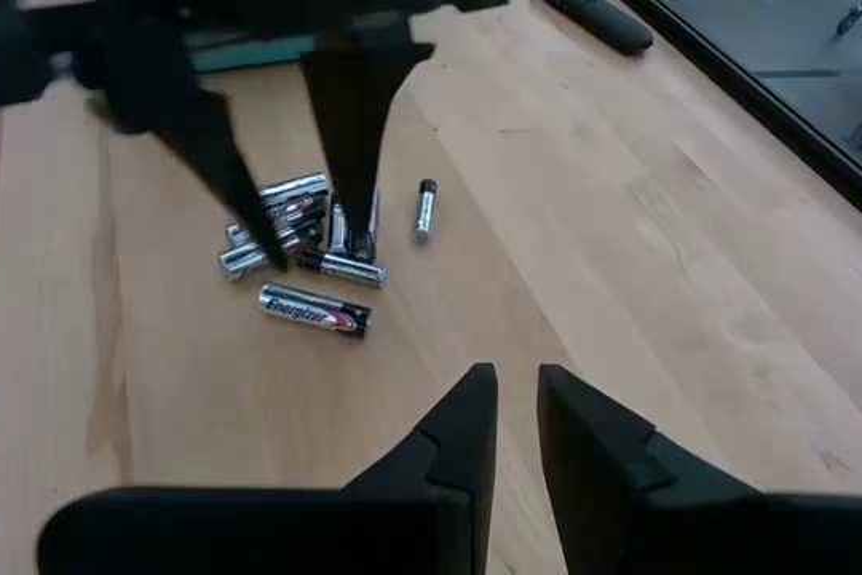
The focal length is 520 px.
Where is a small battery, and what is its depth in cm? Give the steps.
Location: (286, 302)
Edge pixels: (258, 295), (369, 324)
Apparent span = √((369 - 258)² + (324 - 295)²) = 115 px
Real span ≈ 5.1 cm
Depth = focal length × real span / apparent span = 520 × 5.1 / 115 = 23.1 cm
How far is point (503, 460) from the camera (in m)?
0.217
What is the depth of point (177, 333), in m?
0.222
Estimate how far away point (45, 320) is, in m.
0.213
